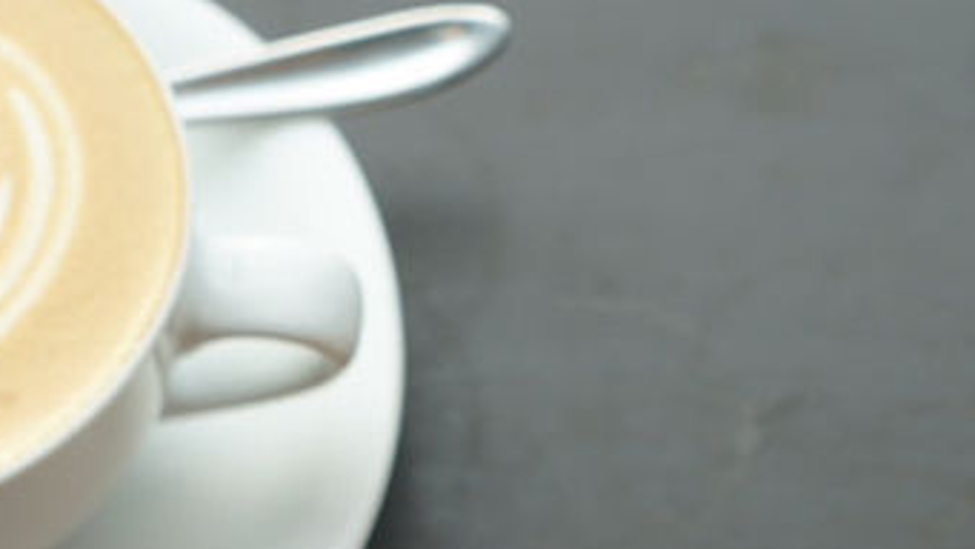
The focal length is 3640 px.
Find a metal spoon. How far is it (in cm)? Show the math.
Pixel: (347, 64)
Edge pixels: (178, 101), (510, 27)
Size in pixels = sqrt((510 - 178)^2 + (101 - 27)^2) = 340 px
Actual size ≈ 5.4 cm
Distance = focal length * actual size / size in pixels = 3640 * 5.4 / 340 = 57.8 cm
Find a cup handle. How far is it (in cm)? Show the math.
Pixel: (261, 313)
Edge pixels: (167, 373), (353, 270)
Size in pixels = sqrt((353 - 167)^2 + (373 - 270)^2) = 213 px
Actual size ≈ 3.1 cm
Distance = focal length * actual size / size in pixels = 3640 * 3.1 / 213 = 53.0 cm
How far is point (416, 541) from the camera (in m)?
0.594
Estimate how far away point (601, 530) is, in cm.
59.5
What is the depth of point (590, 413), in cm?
60.0
